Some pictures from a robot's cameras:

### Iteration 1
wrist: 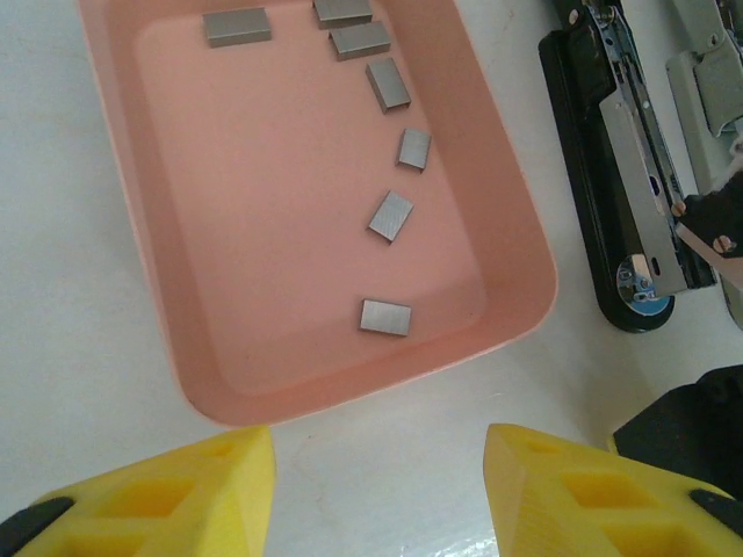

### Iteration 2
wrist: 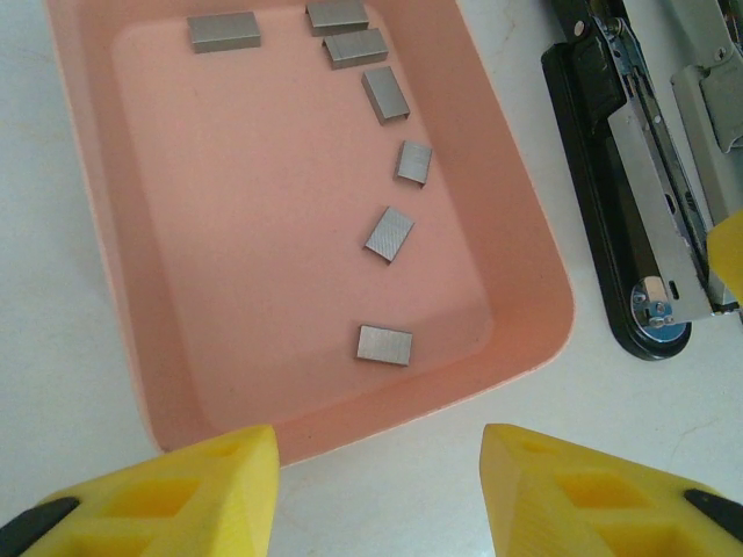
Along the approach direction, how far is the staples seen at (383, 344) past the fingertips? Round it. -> The forward distance from the fingertips along the gripper's axis to the staples seen at (383, 344) is 7 cm.
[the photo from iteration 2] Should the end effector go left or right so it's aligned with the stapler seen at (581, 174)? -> To reach the stapler seen at (581, 174), the hand has to go right.
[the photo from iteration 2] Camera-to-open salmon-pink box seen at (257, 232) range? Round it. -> The z-distance from the camera to the open salmon-pink box seen at (257, 232) is 17 cm.
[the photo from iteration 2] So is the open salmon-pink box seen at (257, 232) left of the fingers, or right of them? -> To line up with the open salmon-pink box seen at (257, 232), the gripper must shift left.
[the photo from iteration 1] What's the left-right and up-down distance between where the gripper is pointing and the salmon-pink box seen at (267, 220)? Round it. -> Depth aside, aligning with the salmon-pink box seen at (267, 220) needs a move of 5 cm left and 1 cm up.
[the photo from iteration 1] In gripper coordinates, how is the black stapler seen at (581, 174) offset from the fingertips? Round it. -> The move that takes the tool tip to the black stapler seen at (581, 174), in its own frame, is 10 cm right, 2 cm up and 15 cm forward.
